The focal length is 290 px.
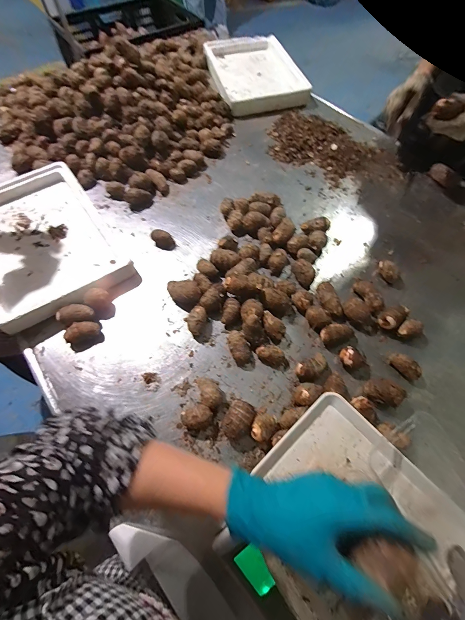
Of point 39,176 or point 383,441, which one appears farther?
point 39,176

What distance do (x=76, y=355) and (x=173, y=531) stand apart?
36.8 cm

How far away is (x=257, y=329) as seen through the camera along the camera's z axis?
57.2 cm

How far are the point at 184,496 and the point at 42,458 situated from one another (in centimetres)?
14.4

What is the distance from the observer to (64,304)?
0.61 m

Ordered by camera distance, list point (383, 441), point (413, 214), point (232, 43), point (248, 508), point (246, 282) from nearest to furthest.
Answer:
point (248, 508)
point (383, 441)
point (246, 282)
point (413, 214)
point (232, 43)

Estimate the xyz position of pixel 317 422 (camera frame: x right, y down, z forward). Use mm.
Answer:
(126, 169, 431)

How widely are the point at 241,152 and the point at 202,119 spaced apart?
6.42 inches

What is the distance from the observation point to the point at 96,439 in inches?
12.34

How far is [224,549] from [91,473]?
252 millimetres

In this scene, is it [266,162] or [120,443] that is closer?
[120,443]

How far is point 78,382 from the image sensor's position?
0.56 meters

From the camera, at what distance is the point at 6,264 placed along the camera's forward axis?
2.200 feet

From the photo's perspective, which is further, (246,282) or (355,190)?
(355,190)

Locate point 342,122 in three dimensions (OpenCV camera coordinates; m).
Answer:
(0.360, -0.613, 0.939)

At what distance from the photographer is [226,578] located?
429 millimetres

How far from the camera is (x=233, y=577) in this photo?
1.372 ft

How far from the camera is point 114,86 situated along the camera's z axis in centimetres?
84.0

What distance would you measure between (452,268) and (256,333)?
0.51m

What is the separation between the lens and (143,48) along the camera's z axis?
3.901ft

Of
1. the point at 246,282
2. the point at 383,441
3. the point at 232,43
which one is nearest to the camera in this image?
the point at 383,441

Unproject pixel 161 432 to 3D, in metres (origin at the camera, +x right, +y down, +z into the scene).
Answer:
(-0.131, 0.226, 0.530)

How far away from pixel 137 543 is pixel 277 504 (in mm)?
303
